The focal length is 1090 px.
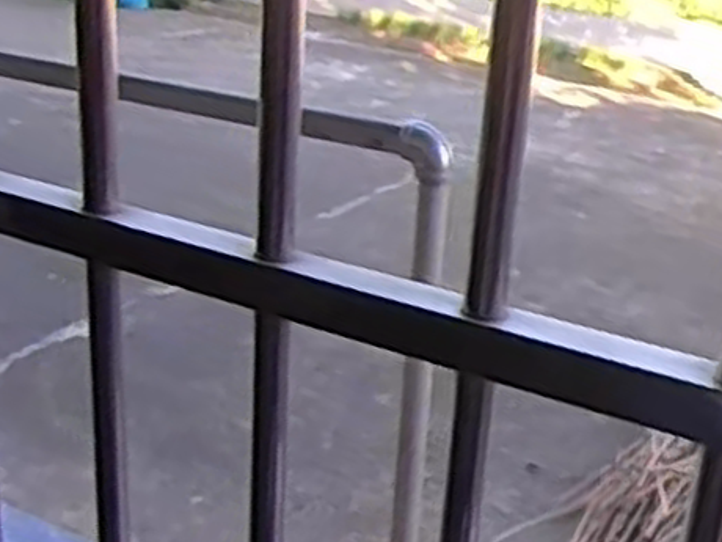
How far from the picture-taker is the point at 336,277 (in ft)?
1.664

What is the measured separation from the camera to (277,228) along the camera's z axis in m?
0.509

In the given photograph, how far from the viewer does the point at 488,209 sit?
1.452 ft

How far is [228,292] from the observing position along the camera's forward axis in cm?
52.0

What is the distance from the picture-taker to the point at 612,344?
434 mm
